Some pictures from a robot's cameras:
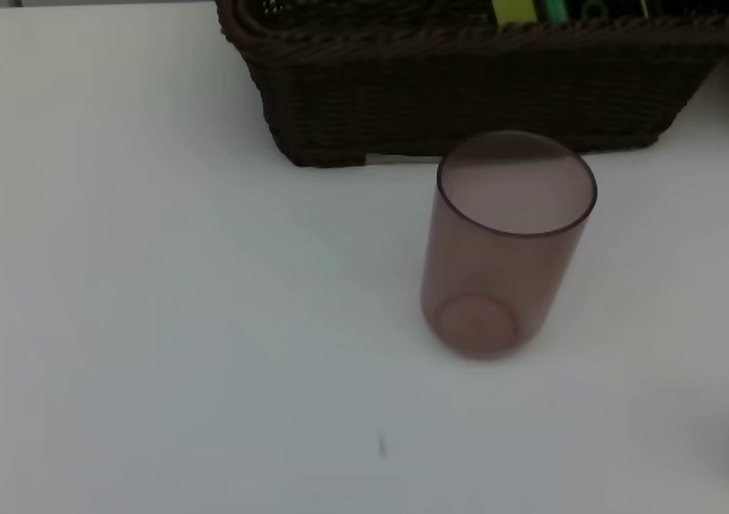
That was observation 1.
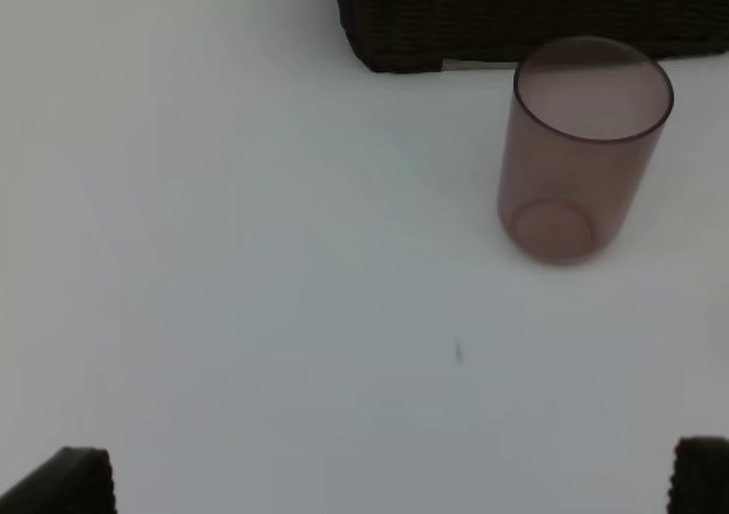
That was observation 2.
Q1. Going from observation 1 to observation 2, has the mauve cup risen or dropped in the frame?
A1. risen

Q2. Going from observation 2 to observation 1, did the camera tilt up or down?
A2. up

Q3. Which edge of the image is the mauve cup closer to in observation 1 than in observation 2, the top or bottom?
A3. bottom

